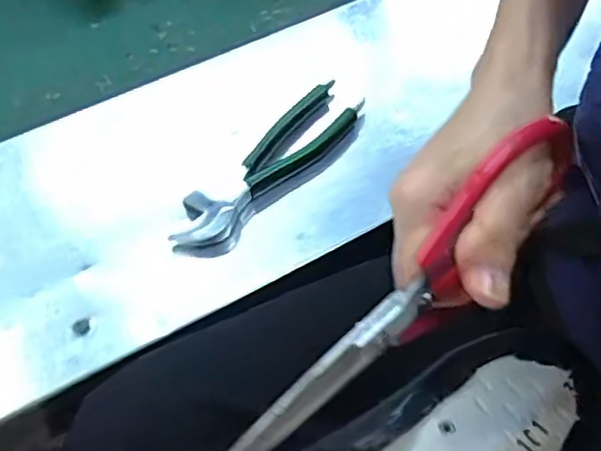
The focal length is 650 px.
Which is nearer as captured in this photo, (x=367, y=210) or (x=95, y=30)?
(x=367, y=210)

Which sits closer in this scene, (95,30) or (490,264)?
(490,264)

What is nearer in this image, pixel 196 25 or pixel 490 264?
pixel 490 264

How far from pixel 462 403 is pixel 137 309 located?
257mm

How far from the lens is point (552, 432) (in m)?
0.292

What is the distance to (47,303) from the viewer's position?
1.559 feet

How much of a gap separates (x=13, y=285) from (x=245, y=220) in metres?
0.175

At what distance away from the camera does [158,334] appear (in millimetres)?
456

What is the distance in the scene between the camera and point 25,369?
1.483ft

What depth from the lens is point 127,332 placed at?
0.457 m

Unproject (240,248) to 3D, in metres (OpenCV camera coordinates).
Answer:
(-0.044, 0.018, 0.487)

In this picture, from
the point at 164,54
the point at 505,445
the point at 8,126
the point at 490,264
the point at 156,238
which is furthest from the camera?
the point at 164,54

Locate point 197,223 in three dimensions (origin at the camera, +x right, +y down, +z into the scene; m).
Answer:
(-0.077, -0.001, 0.497)

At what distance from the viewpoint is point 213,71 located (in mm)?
597

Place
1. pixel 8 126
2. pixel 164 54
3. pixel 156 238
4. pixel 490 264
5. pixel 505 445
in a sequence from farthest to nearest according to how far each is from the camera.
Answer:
1. pixel 164 54
2. pixel 8 126
3. pixel 156 238
4. pixel 505 445
5. pixel 490 264

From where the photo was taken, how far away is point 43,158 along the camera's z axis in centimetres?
55.5

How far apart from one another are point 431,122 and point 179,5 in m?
0.309

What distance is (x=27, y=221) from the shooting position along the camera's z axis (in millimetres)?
527

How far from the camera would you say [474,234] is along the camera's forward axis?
25.4 centimetres

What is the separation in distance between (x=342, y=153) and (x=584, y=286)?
0.225m

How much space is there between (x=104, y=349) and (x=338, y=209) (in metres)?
0.196

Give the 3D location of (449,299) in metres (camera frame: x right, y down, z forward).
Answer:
(0.067, 0.033, 0.283)

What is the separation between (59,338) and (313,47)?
34.4cm
